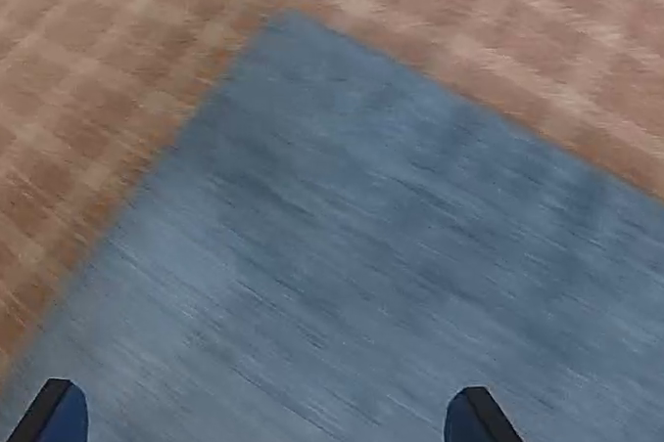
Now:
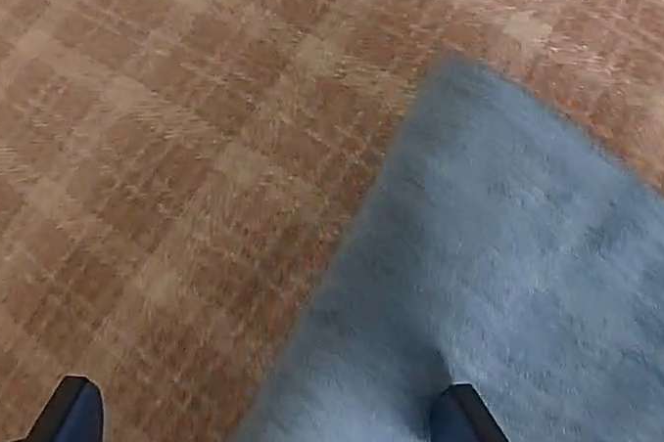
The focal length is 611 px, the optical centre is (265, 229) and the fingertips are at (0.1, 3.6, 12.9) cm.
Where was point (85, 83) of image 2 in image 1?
[61, 62]
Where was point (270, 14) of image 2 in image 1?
[186, 11]
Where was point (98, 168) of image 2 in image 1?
[65, 111]
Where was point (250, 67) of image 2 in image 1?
[168, 44]
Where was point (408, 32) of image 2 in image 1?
[273, 14]
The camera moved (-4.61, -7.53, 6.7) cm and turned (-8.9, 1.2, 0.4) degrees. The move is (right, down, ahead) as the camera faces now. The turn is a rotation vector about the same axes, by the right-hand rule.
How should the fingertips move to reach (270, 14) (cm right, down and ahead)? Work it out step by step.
In image 1: (186, 11)
Lens distortion: too large to triangulate
Depth ≈ 18.9 cm
Right of the camera ≈ 0.2 cm
Down from the camera ≈ -7.0 cm
From the fingertips = (right, down, depth) − fingertips = (0.2, -7.0, 18.9) − (0.1, 3.6, 12.9) = (0.1, -10.6, 6.0) cm
Between the fingers? no
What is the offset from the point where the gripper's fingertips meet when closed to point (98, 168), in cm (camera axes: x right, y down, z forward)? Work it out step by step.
In image 1: (65, 111)
Lens distortion: small
With the camera's turn undone = (65, 111) rotated by (8.9, -1.2, -0.4) degrees = (40, 9)
Parallax in y = 9 − 168 = -159 px
Pixels from centre = 9 − 229 = -220 px
Depth = (focal length × move down − pixels from centre × move ahead) / parallax = (611 × (-7.53) − (-220) × 6.7) / (-159) = (-4600.83 − (-1474)) / (-159) = -3126.83 / (-159) = 19.7 cm
Right of the camera = (x − centre x) × depth / focal length = (98 − 265) × 19.7 / 611 = -5.4 cm
Down from the camera = (y − centre y) × depth / focal length = (168 − 229) × 19.7 / 611 = -2.0 cm
From the fingertips = (right, down, depth) − fingertips = (-5.4, -2.0, 19.7) − (0.1, 3.6, 12.9) = (-5.5, -5.6, 6.8) cm
Between the fingers? no
